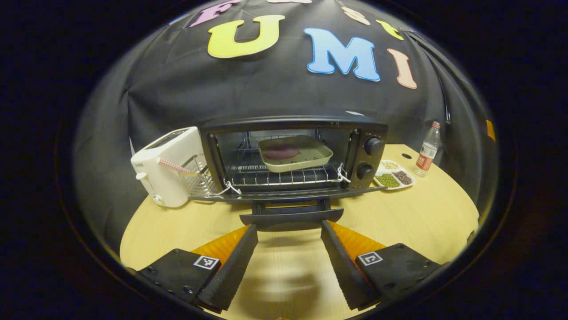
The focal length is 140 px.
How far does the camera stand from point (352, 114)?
0.854 feet

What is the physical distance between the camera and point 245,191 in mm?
306

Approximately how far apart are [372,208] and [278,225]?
0.248 meters

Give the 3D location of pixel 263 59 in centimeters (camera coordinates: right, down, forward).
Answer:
(-7.9, -44.0, 40.2)

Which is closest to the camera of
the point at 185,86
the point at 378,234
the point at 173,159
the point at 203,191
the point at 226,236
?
the point at 226,236

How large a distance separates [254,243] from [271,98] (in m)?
0.518

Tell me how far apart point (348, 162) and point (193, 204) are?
0.391 metres

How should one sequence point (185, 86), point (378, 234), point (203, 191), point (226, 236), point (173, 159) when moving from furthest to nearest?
point (185, 86)
point (203, 191)
point (173, 159)
point (378, 234)
point (226, 236)

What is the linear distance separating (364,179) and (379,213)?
3.91 inches

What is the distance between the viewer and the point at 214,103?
47.2cm

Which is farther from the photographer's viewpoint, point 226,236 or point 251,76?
point 251,76

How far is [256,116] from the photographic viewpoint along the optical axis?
224 mm

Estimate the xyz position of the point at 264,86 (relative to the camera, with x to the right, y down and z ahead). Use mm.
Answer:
(-75, -321, 463)

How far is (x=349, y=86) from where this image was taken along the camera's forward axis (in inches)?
18.36

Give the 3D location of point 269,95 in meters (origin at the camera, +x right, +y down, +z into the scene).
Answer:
(-0.059, -0.284, 0.482)

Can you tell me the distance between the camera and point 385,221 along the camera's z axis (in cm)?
22.6

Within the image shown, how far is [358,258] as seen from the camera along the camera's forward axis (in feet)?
0.203

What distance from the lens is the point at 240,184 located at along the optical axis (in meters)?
0.309

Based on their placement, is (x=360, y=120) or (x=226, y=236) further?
(x=360, y=120)

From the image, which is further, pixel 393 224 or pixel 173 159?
pixel 173 159

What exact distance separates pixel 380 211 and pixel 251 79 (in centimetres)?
62.3

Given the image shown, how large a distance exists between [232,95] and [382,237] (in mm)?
666

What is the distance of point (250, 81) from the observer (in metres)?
0.446
